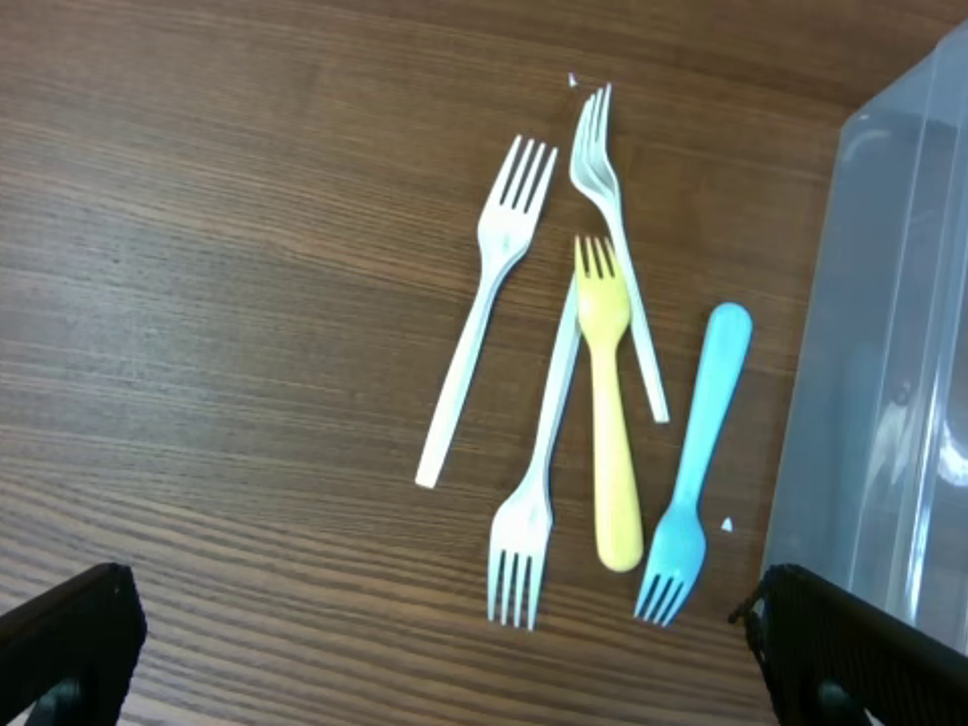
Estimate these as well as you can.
If the gripper heads right from where it is now, is it moving away from the blue fork at (676, 561)? Write 1 for yes and 0 for no.
0
In the displayed image, does the yellow fork at (603, 291) lie down or up relative to the blue fork at (676, 561)?
up
If you use the blue fork at (676, 561) as a reference, is the white fork at (509, 218) on the left or the right in the photo?
left
Would the gripper need to travel left to come in line with the yellow fork at (603, 291), which stays still? Write 1 for yes and 0 for no.
0
